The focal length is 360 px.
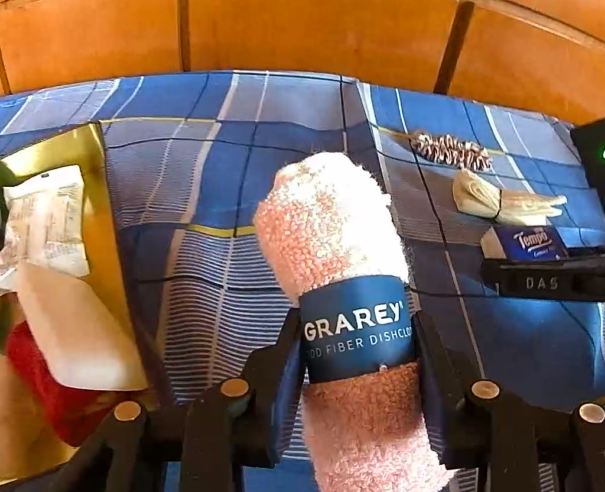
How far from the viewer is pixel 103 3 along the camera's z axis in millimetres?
372

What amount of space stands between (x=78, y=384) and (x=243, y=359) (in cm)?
9.5

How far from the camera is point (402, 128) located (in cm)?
37.4

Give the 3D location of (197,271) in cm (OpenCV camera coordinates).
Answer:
(-7.1, 1.7, 23.7)

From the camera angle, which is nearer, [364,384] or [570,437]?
[570,437]

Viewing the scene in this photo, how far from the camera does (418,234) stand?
0.27 m

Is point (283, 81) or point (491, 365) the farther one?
point (283, 81)

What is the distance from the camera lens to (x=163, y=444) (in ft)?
0.23

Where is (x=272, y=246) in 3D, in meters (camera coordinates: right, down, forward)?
(-0.011, 0.000, 0.125)

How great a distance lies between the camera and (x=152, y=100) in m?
0.39

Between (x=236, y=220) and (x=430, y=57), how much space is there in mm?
374

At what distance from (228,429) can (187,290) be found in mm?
170

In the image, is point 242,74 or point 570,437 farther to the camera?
point 242,74

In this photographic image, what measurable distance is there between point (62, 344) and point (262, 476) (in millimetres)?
117

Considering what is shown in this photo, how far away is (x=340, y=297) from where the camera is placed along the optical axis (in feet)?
0.35

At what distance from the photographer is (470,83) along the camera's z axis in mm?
462

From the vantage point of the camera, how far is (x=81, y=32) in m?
0.40
